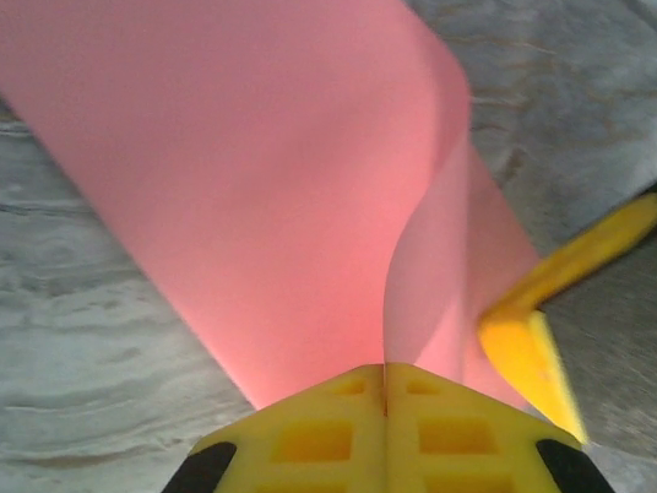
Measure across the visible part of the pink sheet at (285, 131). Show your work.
Actual span ≈ 10.5 cm
Edge pixels: (132, 255), (421, 23)
Apparent span = √((421 - 132)² + (255 - 23)²) = 371 px
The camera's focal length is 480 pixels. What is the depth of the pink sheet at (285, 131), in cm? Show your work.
Depth = focal length · actual span / apparent span = 480 · 10.5 / 371 = 13.6 cm
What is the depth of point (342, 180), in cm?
13.5
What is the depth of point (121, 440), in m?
0.11
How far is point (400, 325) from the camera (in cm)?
13.9
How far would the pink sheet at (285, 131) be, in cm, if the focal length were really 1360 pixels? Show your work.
Depth = focal length · actual span / apparent span = 1360 · 10.5 / 371 = 38.5 cm
